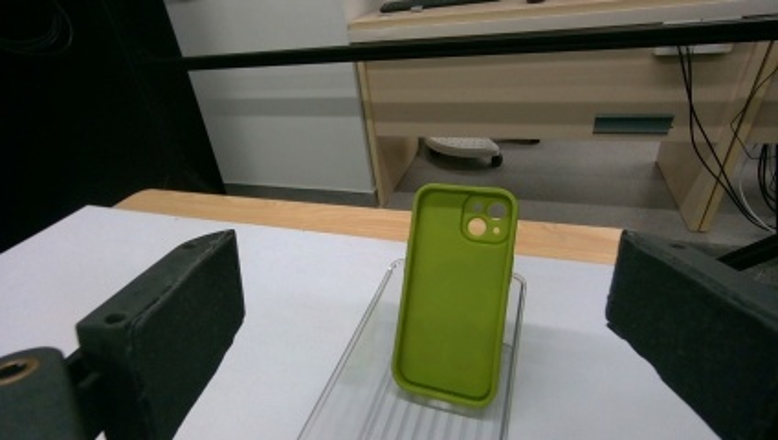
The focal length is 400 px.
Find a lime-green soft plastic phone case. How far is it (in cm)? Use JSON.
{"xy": [463, 226], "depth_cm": 29.4}
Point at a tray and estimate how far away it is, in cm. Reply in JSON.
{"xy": [364, 409], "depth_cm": 28.5}
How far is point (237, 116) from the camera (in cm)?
169.0
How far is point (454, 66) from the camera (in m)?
1.318
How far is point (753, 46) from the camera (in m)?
1.032
